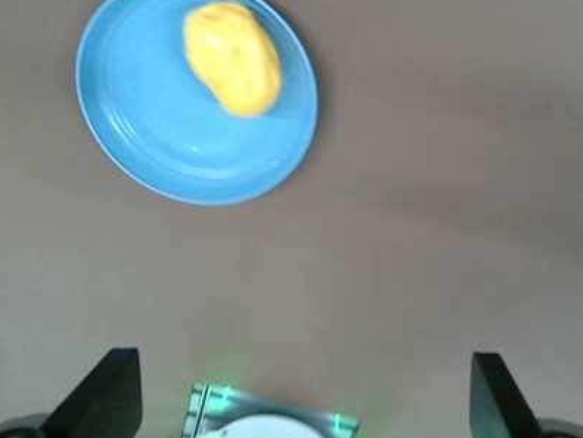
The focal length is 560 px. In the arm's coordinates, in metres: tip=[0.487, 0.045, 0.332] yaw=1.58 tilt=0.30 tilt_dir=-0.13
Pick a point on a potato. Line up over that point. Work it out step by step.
Potato: at (231, 58)
Going straight down, the gripper lands at: (346, 68)
Error right in the image ≈ -0.083 m
Error up in the image ≈ 0.022 m
Image right, in the arm's axes = (cos(yaw), sin(yaw)) = (cos(1.58), sin(1.58)) = (-0.009, 1.000)
Image up, in the arm's axes = (-sin(yaw), cos(yaw)) = (-1.000, -0.009)
Move = error right × image right + error up × image up = -0.083 × (-0.009, 1.000) + 0.022 × (-1.000, -0.009) = (-0.021, -0.083) m
Goal = tip + move = (0.487, 0.045) + (-0.021, -0.083) = (0.466, -0.038) m
Distance to move = √((-0.021)² + (-0.083)²) = 0.086 m
Lined up before moving (within 0.02 m)? 0.086 ≥ 0.02, so no
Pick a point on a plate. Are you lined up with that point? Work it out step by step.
Plate: at (172, 149)
Going straight down, the gripper lands at: (346, 68)
Error right in the image ≈ -0.155 m
Error up in the image ≈ -0.071 m
Image right, in the arm's axes = (cos(yaw), sin(yaw)) = (cos(1.58), sin(1.58)) = (-0.009, 1.000)
Image up, in the arm's axes = (-sin(yaw), cos(yaw)) = (-1.000, -0.009)
Move = error right × image right + error up × image up = -0.155 × (-0.009, 1.000) + (-0.071) × (-1.000, -0.009) = (0.072, -0.154) m
Goal = tip + move = (0.487, 0.045) + (0.072, -0.154) = (0.559, -0.109) m
Distance to move = √(0.072² + (-0.154)²) = 0.170 m
Lined up (within 0.02 m)? 0.170 ≥ 0.02, so no
